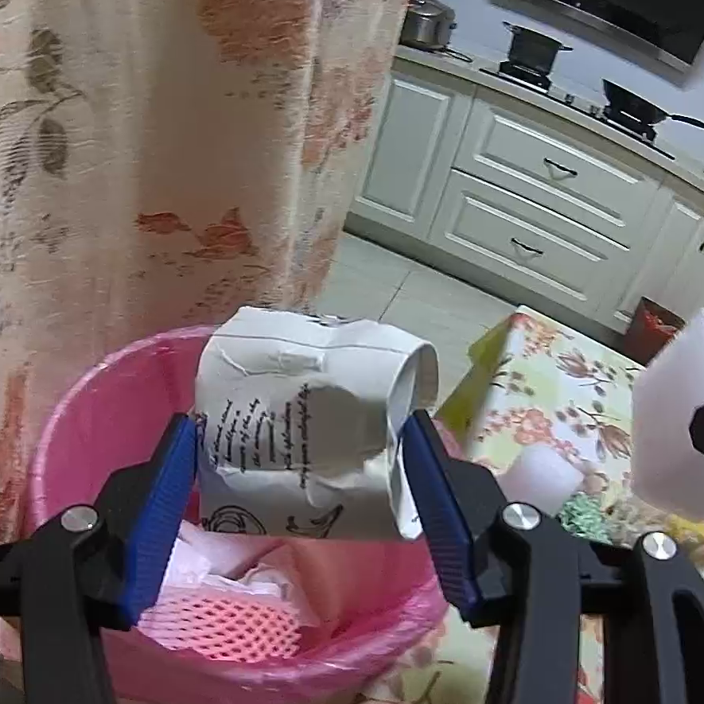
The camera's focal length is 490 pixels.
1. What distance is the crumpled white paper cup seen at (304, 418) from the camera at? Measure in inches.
4.3 inches
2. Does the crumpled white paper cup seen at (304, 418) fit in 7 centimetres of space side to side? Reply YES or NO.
YES
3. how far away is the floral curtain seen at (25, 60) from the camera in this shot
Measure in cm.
17.1 centimetres
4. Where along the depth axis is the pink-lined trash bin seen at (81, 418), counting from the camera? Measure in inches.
10.8 inches
